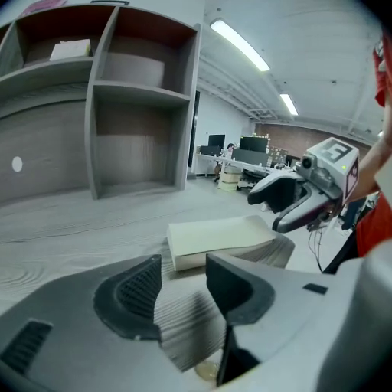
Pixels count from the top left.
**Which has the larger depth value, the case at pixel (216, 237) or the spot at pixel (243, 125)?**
spot at pixel (243, 125)

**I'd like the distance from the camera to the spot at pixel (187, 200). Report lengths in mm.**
304

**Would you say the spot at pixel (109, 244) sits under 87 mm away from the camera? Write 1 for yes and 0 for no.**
0

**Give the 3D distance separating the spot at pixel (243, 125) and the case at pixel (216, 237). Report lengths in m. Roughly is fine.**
4.81

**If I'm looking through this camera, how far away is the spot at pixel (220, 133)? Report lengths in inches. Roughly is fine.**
133

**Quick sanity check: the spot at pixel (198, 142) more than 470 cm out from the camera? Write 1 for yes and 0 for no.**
0

